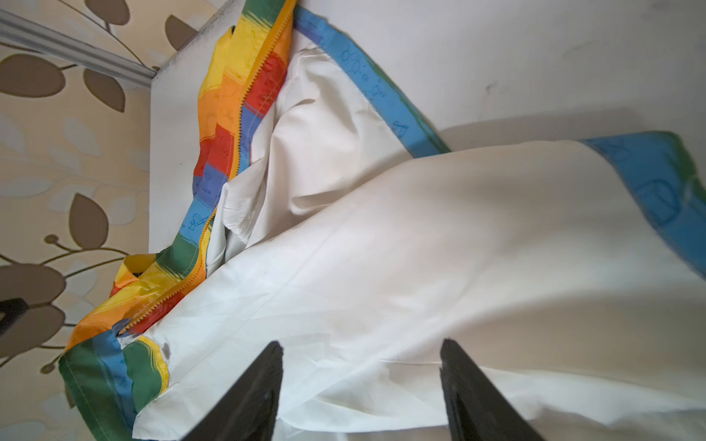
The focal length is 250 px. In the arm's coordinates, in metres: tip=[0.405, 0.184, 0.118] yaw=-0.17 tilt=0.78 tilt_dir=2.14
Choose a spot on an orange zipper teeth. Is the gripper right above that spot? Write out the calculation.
Orange zipper teeth: pixel (187, 280)
Spot straight below the gripper: (430, 303)
Error right in the image ~ -0.331 m
Error up in the image ~ -0.014 m (as if seen from straight overhead; perspective puts the point's pixel above the landing spot)
Image right, in the arm's axes = (cos(yaw), sin(yaw)) = (cos(-0.17), sin(-0.17)) = (0.986, -0.169)
Image up, in the arm's axes = (-sin(yaw), cos(yaw)) = (0.169, 0.986)
Move = error right * image right + error up * image up = -0.331 * (0.986, -0.169) + (-0.014) * (0.169, 0.986) = (-0.329, 0.042) m
New position = tip + move = (0.405, 0.184) + (-0.329, 0.042) = (0.076, 0.226) m
Distance to move = sqrt((-0.329)**2 + 0.042**2) = 0.332 m
Lined up (within 0.02 m)? 0.332 >= 0.02, so no
